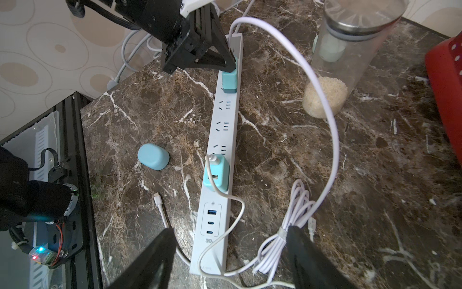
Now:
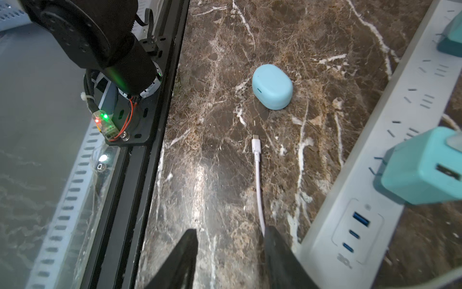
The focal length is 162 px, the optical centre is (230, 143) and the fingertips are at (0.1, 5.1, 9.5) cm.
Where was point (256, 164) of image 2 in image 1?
[160, 212]
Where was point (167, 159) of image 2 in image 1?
[104, 247]
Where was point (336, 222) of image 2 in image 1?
[201, 221]
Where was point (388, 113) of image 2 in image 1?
[211, 142]
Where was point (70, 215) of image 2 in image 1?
out of view
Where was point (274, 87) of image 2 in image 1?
[152, 158]
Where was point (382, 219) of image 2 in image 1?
[220, 205]
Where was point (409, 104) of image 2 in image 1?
[219, 132]
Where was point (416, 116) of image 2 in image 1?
[223, 137]
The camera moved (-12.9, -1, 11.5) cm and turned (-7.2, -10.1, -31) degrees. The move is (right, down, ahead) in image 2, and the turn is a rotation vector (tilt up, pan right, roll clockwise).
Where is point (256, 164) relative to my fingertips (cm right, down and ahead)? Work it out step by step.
Match in image 1: (160, 212)
Lens distortion: small
With the camera's turn undone = (160, 212) rotated by (7.2, 10.1, 31) degrees = (175, 152)
Disparity in x = 175 - 256 = -81 px
Pixels from centre = 175 - 230 = -55 px
Depth = (focal length * move right - pixels from centre * move ahead) / disparity = (162 * (-12.9) - (-55) * 11.5) / (-81) = (-2089.8 - (-632.5)) / (-81) = -1457.3 / (-81) = 18.0 cm
Right of the camera: about 2.9 cm
Down from the camera: about 2.1 cm
From the fingertips = (right, down, depth) - fingertips = (2.9, 2.1, 18.0) - (0.1, 5.1, 9.5) = (2.8, -3.0, 8.5) cm
Between the fingers? no
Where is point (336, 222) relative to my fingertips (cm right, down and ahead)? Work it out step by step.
Match in image 1: (201, 221)
Lens distortion: small
With the camera's turn undone = (201, 221) rotated by (7.2, 10.1, 31) degrees = (201, 180)
Disparity in x = 201 - 336 = -135 px
Pixels from centre = 201 - 230 = -29 px
Depth = (focal length * move right - pixels from centre * move ahead) / disparity = (162 * (-12.9) - (-29) * 11.5) / (-135) = (-2089.8 - (-333.5)) / (-135) = -1756.3 / (-135) = 13.0 cm
Right of the camera: about 8.6 cm
Down from the camera: about 5.9 cm
From the fingertips = (right, down, depth) - fingertips = (8.6, 5.9, 13.0) - (0.1, 5.1, 9.5) = (8.5, 0.8, 3.5) cm
Between the fingers? no
